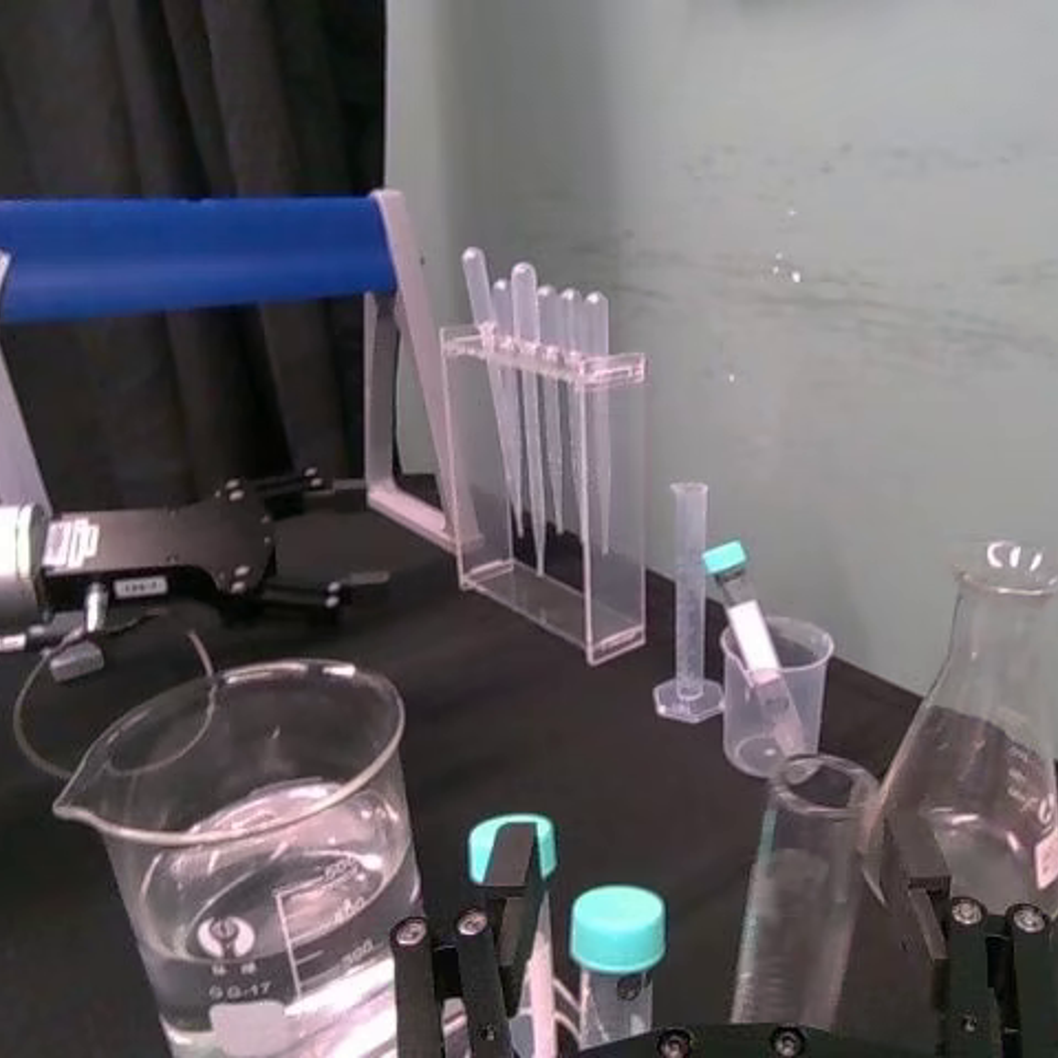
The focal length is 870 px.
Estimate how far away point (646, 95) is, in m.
0.915
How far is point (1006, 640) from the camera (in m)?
0.309
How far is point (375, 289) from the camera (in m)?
0.651
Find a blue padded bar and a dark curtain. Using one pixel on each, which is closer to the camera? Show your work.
Blue padded bar: pixel (168, 254), depth ≈ 55.4 cm
Dark curtain: pixel (148, 111), depth ≈ 91.7 cm
Comparison: 55.4 < 91.7
Closer: blue padded bar
